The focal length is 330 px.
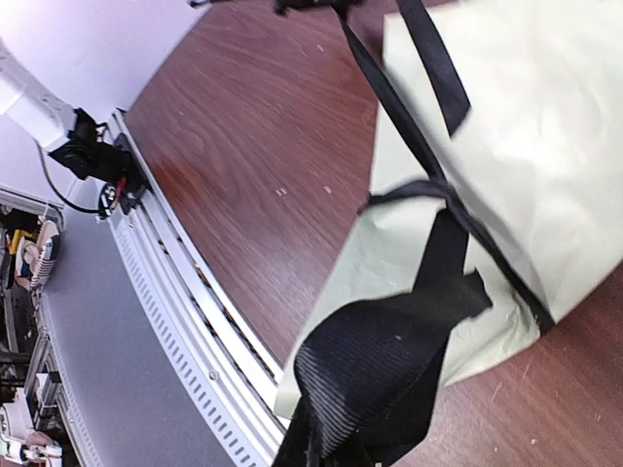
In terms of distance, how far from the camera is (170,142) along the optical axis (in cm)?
46.7

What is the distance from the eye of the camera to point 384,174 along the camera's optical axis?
264mm

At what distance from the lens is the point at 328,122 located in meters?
0.340

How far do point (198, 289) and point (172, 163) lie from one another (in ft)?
0.658

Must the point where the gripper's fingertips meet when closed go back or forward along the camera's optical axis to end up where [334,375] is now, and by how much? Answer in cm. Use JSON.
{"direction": "back", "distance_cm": 2.2}

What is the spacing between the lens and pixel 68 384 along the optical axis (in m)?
0.493

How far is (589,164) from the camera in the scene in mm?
168

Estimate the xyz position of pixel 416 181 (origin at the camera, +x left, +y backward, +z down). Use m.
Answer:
(-0.076, -0.242, -0.038)

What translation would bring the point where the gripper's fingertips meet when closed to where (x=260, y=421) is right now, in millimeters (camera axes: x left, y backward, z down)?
(58, -202, 138)

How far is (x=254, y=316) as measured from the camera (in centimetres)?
32.6

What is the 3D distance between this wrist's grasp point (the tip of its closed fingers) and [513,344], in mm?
164

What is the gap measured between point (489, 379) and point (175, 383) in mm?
346

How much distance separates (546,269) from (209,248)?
340 mm

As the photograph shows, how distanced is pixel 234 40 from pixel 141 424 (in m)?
0.605

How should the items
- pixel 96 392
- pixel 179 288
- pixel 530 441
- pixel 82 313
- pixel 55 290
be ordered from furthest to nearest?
pixel 55 290, pixel 82 313, pixel 96 392, pixel 179 288, pixel 530 441

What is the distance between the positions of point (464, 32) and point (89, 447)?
0.821 meters

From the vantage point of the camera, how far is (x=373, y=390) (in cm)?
6.8

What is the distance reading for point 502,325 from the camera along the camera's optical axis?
187 mm

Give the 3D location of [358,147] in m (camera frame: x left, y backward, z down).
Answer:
(-0.042, -0.316, -0.083)

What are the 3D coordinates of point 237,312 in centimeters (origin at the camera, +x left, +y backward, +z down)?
(8.4, -33.6, 8.6)

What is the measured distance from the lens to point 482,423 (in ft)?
0.686

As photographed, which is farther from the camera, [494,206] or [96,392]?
[96,392]

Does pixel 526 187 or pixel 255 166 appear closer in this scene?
pixel 526 187

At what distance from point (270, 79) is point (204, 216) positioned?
196mm

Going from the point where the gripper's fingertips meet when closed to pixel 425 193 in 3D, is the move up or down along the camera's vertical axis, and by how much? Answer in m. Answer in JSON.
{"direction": "up", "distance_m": 0.083}

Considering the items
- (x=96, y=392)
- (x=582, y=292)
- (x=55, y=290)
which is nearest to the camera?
(x=582, y=292)
